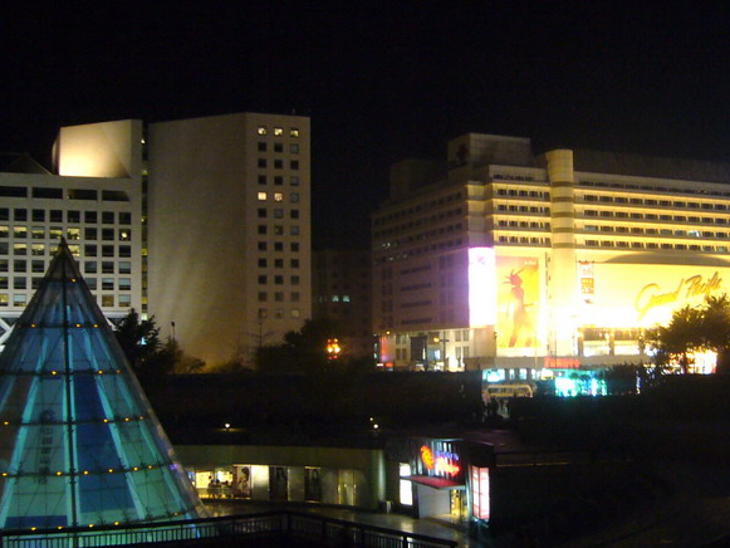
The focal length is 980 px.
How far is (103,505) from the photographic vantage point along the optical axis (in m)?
21.5

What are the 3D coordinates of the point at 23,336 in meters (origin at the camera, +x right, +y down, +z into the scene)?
(-7.81, 1.45, 23.41)

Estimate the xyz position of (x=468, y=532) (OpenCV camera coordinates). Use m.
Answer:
(3.08, 7.75, 28.81)

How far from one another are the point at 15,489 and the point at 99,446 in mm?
1873

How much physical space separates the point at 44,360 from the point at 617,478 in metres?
16.3

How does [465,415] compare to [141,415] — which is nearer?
[141,415]

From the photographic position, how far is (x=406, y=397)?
5563 centimetres

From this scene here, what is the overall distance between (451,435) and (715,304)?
40.0 meters

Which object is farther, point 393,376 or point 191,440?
point 393,376

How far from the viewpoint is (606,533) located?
21.8 meters

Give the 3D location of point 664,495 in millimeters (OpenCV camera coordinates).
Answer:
(8071, 5994, 25491)

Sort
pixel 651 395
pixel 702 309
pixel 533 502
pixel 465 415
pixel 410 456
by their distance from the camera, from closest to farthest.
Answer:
pixel 533 502, pixel 410 456, pixel 651 395, pixel 465 415, pixel 702 309

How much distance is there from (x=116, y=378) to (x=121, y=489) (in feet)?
9.24

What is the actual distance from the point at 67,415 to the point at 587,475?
14.7m

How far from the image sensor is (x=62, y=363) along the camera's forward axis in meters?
22.8

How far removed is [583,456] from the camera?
29.4 metres

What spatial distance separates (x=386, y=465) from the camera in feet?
119

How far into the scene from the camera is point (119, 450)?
22.4 m

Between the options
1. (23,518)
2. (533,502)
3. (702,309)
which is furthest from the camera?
(702,309)

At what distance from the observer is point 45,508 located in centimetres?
2126

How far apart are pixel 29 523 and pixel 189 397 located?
32153 mm

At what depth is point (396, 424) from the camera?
51.7 meters

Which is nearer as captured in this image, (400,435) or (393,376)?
(400,435)
